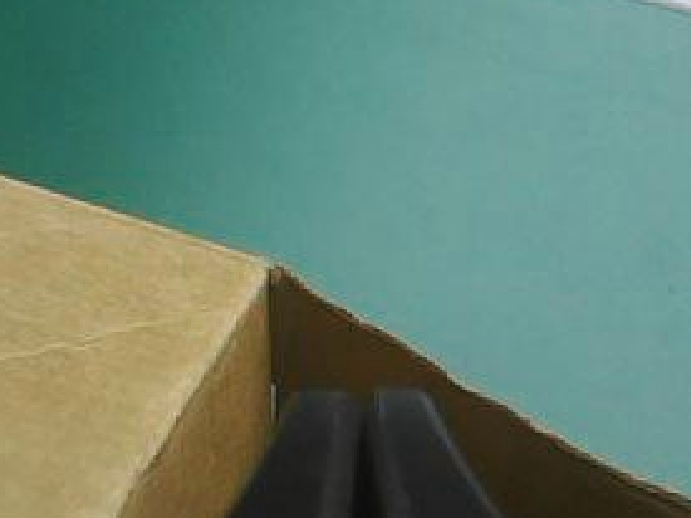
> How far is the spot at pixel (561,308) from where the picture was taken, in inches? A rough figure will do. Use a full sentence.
The distance from the camera to the spot at pixel (561,308) is 18 inches.
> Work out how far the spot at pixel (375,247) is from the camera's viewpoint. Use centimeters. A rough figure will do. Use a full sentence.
The spot at pixel (375,247) sits 46 centimeters from the camera.
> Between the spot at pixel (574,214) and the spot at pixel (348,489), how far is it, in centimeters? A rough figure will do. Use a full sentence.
The actual distance between the spot at pixel (348,489) and the spot at pixel (574,214) is close to 39 centimeters.
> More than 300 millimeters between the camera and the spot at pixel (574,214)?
yes
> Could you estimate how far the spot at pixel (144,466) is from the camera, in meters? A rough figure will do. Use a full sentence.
Along the camera's viewing axis, the spot at pixel (144,466) is 0.21 meters out.
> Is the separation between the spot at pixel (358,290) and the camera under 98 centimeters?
yes
